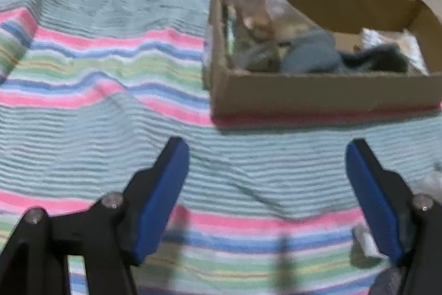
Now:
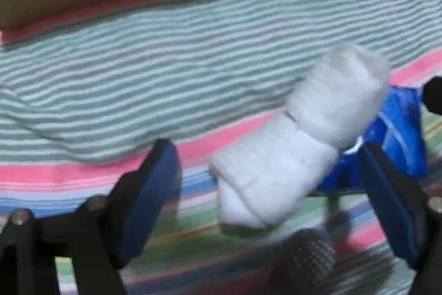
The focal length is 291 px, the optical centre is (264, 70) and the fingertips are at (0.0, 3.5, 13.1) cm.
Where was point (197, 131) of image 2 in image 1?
[351, 207]
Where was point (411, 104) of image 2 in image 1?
out of view
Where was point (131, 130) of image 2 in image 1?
[319, 203]
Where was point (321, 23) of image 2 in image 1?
[419, 149]
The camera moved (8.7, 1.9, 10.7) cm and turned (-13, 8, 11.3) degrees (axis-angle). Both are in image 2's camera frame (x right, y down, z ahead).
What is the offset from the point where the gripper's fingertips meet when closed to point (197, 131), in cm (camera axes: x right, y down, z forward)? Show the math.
Same point in image 1: (351, 207)
Lens distortion: too large to triangulate
Depth ≈ 13.3 cm
Right of the camera ≈ -3.2 cm
Down from the camera ≈ 2.9 cm
From the fingertips = (right, down, depth) - fingertips = (-3.2, 2.9, 13.3) - (0.0, 3.5, 13.1) = (-3.2, -0.6, 0.2) cm
Would the fingertips close on that exact spot? maybe
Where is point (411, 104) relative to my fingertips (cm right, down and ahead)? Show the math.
Same point in image 1: out of view, so can't triangulate
Depth ≈ 14.9 cm
Right of the camera ≈ 8.3 cm
Down from the camera ≈ 1.9 cm
From the fingertips = (right, down, depth) - fingertips = (8.3, 1.9, 14.9) - (0.0, 3.5, 13.1) = (8.3, -1.6, 1.8) cm
Would the fingertips close on that exact spot? no
